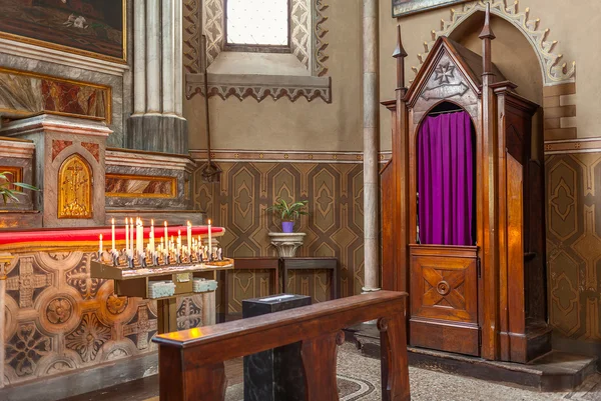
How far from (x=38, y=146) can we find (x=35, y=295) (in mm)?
1360

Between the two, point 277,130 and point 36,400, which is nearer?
point 36,400

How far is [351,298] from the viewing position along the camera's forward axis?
3.71 meters

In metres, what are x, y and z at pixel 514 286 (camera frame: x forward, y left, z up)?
(4.99, -1.85, -0.75)

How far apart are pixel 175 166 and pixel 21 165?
66.3 inches

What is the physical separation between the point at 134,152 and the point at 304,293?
9.95 feet

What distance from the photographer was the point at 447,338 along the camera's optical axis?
17.2ft

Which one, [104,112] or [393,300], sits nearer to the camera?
[393,300]

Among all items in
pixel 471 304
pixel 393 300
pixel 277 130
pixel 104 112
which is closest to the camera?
pixel 393 300

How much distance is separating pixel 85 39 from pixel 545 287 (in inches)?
220

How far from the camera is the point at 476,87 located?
519 cm

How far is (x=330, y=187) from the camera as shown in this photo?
25.2 ft

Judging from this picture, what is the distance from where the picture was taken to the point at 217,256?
418 centimetres

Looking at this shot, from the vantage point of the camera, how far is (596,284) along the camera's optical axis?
569cm

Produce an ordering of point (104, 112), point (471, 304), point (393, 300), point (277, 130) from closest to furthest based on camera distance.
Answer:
1. point (393, 300)
2. point (471, 304)
3. point (104, 112)
4. point (277, 130)

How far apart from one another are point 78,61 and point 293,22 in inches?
120

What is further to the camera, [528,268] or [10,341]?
[528,268]

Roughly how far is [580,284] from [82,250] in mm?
4711

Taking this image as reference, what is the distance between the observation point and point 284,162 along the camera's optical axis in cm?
763

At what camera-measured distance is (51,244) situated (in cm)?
418

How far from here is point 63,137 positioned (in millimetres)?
4883

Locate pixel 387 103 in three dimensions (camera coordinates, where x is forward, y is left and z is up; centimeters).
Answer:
(584, -88, 99)

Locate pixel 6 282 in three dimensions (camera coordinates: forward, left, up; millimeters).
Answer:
(3947, 2017, -564)
